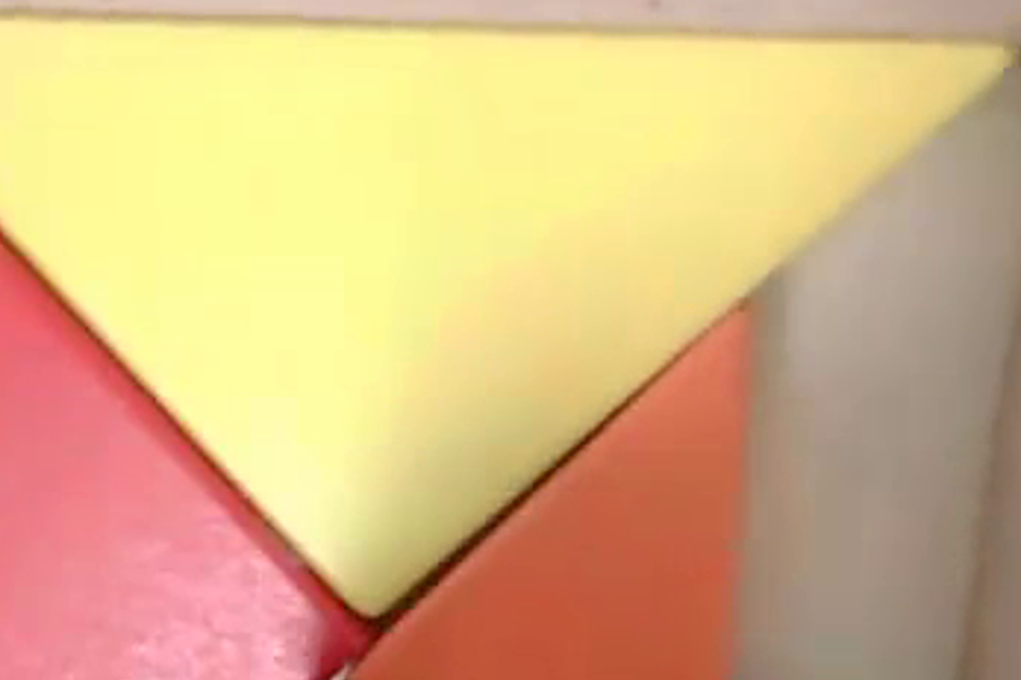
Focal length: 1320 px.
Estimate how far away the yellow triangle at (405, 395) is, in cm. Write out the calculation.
Real size: about 5.2 cm
Opposite edges: (400, 596), (416, 29)
Apparent size = sqrt((416 - 400)^2 + (596 - 29)^2) = 567 px
Distance from the camera = focal length * real size / apparent size = 1320 * 5.2 / 567 = 12.1 cm
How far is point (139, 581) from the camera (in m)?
0.14
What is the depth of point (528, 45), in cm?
11.1
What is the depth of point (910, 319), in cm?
11.5
